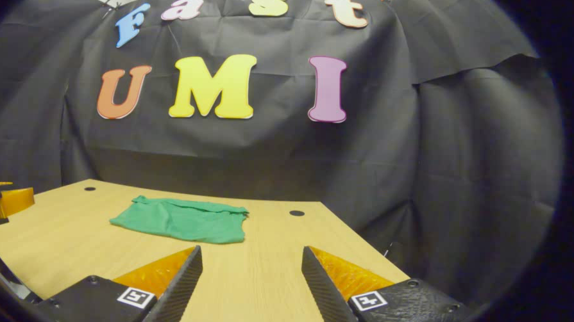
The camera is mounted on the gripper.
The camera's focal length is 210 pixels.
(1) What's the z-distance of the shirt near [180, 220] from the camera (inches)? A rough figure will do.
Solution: 20 inches
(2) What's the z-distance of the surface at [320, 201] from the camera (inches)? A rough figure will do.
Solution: 34 inches
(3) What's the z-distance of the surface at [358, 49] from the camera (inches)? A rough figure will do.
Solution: 31 inches
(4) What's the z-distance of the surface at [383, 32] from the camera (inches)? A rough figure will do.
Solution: 31 inches
